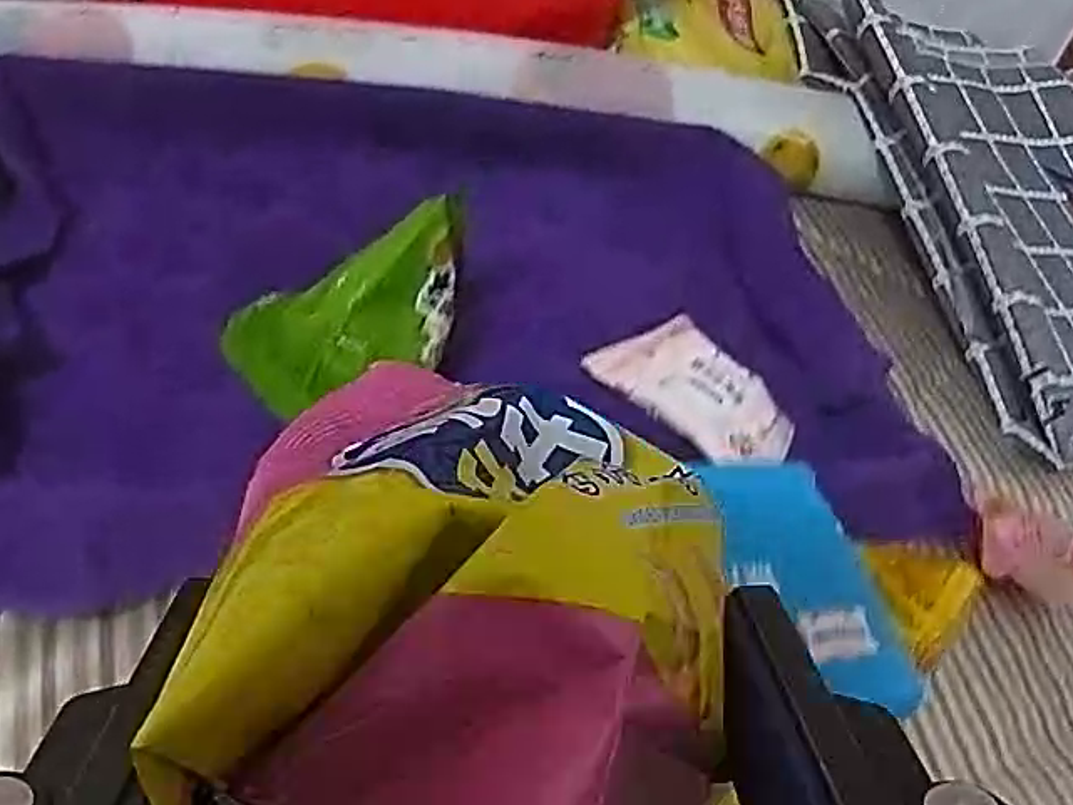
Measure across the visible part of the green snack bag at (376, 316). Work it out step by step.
Actual size ≈ 7.8 cm
Edge pixels: (251, 391), (459, 268)
Size in the image = √((459 − 251)² + (391 − 268)²) = 242 px
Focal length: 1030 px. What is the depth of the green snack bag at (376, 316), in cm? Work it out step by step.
Distance from the camera = focal length × actual size ÷ size in the image = 1030 × 7.8 ÷ 242 = 33.2 cm
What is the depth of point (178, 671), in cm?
8.3
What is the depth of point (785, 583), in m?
0.262
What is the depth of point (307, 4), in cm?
45.7
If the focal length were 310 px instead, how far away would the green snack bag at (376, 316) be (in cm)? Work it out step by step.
Distance from the camera = focal length × actual size ÷ size in the image = 310 × 7.8 ÷ 242 = 10.0 cm
